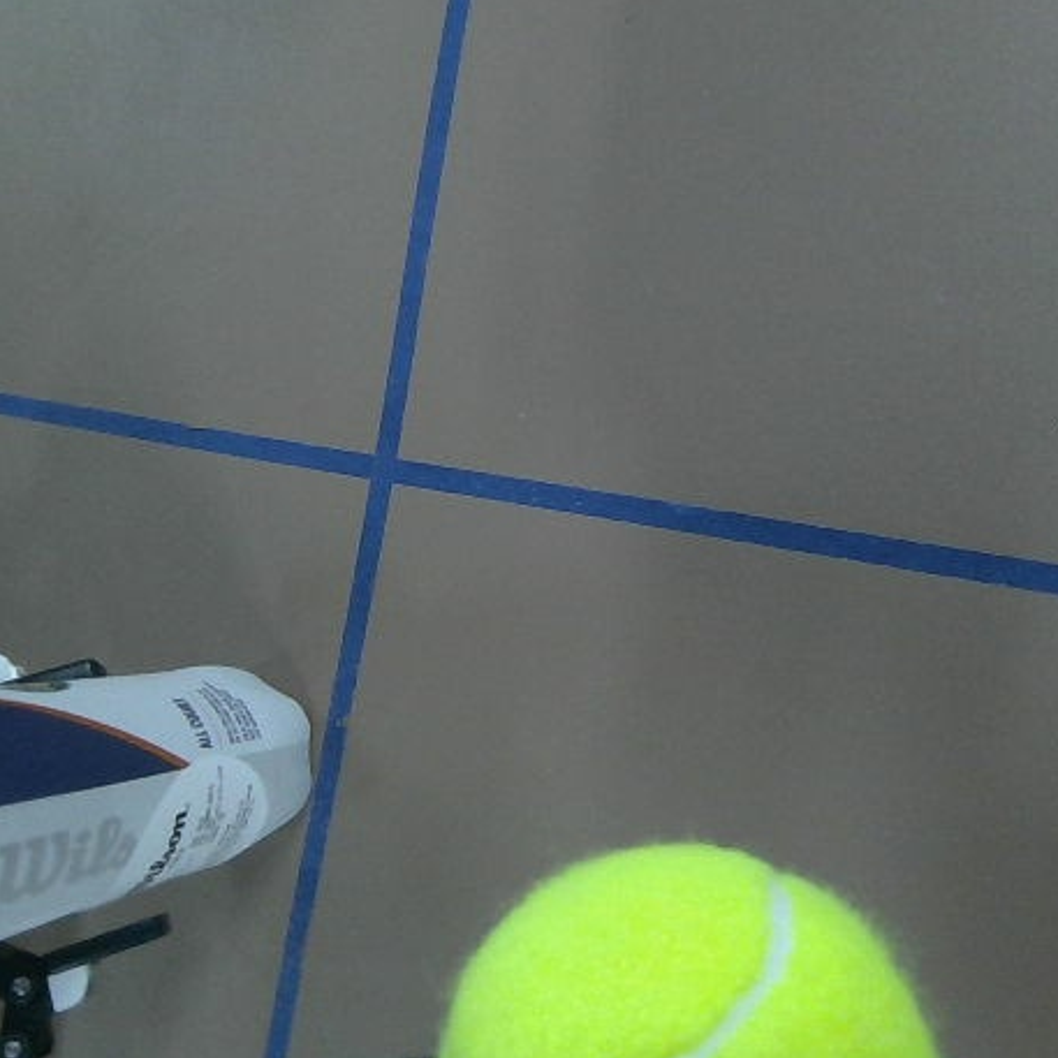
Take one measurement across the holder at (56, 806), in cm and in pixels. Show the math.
Physical size ≈ 6.9 cm
Edge pixels: (52, 683), (87, 909)
Size in pixels = √((87 − 52)² + (909 − 683)²) = 229 px
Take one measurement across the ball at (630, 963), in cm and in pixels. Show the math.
Physical size ≈ 6.1 cm
Edge pixels: (468, 963), (894, 963)
Size in pixels = 894 − 468 = 426 px
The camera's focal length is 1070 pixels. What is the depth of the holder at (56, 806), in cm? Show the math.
Depth = focal length × physical size / size in pixels = 1070 × 6.9 / 229 = 32.2 cm
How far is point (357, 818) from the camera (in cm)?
42.7
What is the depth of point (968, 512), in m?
0.362
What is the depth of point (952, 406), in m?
0.366
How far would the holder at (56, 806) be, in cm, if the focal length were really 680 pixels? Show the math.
Depth = focal length × physical size / size in pixels = 680 × 6.9 / 229 = 20.5 cm
